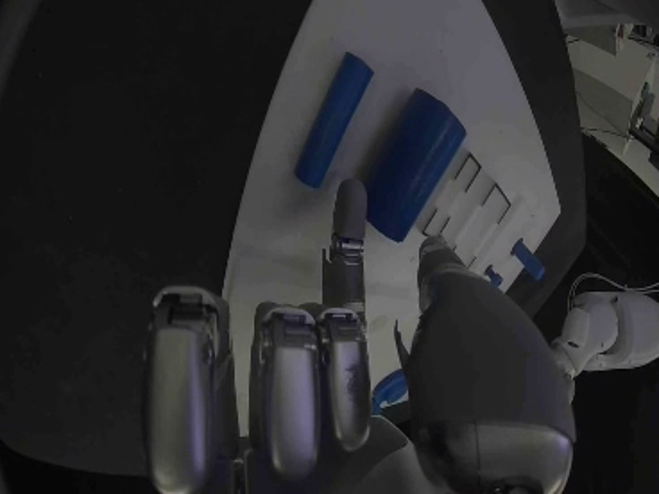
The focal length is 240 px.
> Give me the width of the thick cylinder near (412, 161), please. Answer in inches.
1.2 inches
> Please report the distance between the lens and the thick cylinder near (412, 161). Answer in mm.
110 millimeters
